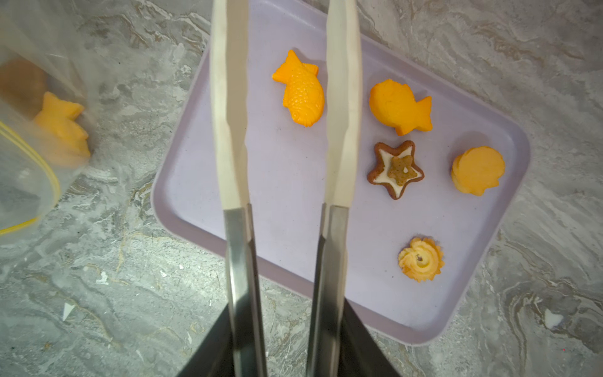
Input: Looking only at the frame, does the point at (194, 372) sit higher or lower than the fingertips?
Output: lower
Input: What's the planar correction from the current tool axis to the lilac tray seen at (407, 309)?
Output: right: 11.6 cm, down: 11.6 cm
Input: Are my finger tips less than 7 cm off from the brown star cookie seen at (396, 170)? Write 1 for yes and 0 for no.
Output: 0
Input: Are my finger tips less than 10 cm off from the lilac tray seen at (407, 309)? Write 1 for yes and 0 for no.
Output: 0
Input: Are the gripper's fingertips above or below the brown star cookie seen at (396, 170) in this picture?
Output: below
